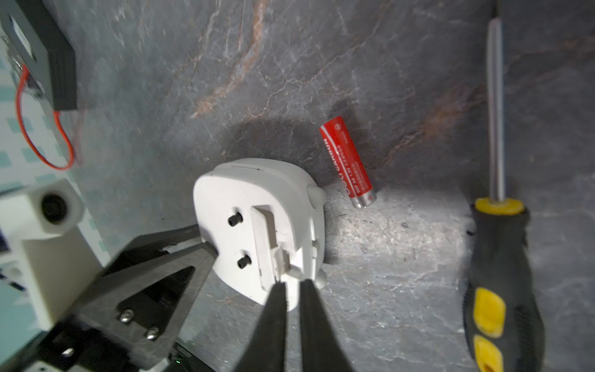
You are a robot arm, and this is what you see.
please estimate depth for the black-and-yellow screwdriver at x=499, y=274
(Unit: cm) Roughly is fine. Write numbers in words.
Answer:
nine centimetres
Could you check which is nearer to the camera, the point at x=178, y=83 or the red battery at x=348, y=165?
Answer:
the red battery at x=348, y=165
Could you estimate how far the point at x=495, y=205 is from the camera? (Unit: cm) Roughly is fine. Write numbers in words.
Answer:
eight centimetres
Range to the point at x=467, y=197? (Unit: cm) Roughly is fine. Write numbers in words.
Answer:
ten centimetres
Along the viewing direction, how far away is the point at x=273, y=61? (Unit: cm) Roughly is fine. Write numbers in words.
Answer:
thirteen centimetres
